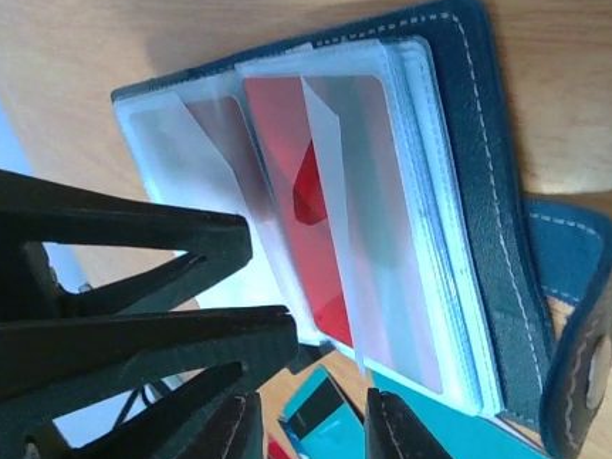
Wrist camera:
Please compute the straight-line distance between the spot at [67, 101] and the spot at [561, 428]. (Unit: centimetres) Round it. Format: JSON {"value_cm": 34}
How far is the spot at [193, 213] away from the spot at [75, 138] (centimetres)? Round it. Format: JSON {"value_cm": 25}
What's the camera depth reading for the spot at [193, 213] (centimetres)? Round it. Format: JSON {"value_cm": 16}
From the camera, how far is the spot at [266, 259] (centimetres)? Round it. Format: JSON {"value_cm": 19}
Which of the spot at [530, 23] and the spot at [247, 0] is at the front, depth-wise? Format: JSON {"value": "spot at [530, 23]"}
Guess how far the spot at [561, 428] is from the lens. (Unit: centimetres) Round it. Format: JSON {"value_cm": 8}
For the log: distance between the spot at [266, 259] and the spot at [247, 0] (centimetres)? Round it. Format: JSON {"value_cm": 8}
